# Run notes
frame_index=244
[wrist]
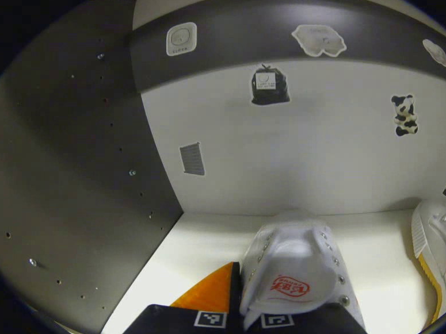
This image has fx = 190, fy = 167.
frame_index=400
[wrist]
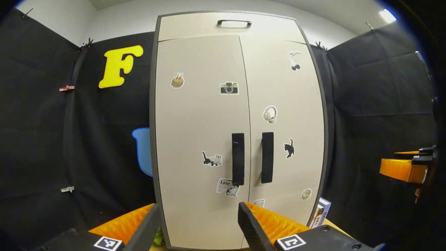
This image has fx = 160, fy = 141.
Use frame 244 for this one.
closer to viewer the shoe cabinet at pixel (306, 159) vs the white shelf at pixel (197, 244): shoe cabinet
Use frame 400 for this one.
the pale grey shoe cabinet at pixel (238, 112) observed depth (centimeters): 44
